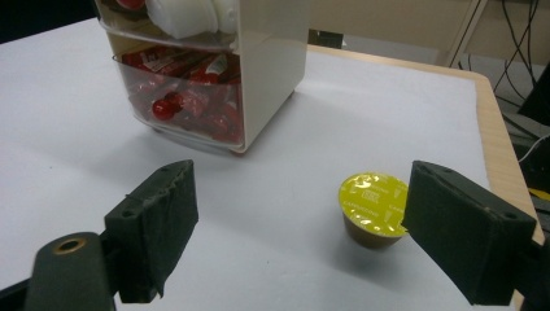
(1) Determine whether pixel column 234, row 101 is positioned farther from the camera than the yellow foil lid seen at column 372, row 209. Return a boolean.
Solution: True
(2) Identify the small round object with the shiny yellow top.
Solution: A coffee pod
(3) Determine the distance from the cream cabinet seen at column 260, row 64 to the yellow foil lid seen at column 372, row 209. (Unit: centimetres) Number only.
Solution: 13.4
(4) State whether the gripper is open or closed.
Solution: The gripper is open.
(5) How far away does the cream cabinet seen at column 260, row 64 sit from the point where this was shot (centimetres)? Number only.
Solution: 21.7
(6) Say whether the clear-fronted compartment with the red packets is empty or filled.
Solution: Filled
